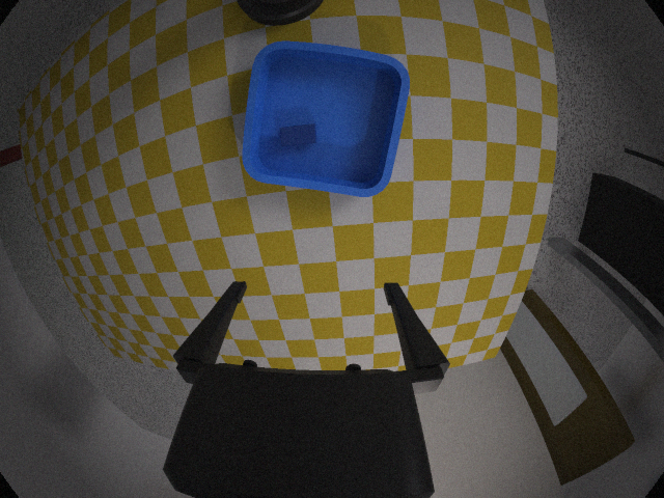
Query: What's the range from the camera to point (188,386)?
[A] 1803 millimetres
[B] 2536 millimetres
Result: [A]
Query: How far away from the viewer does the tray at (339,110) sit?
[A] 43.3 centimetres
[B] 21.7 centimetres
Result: [B]
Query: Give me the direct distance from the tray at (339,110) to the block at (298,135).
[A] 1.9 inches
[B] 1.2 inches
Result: [A]
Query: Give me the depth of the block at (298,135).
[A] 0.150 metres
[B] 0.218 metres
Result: [B]
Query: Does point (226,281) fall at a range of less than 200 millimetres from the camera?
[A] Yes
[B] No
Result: [B]
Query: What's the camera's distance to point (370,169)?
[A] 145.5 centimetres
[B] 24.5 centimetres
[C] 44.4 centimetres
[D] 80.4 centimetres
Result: [B]
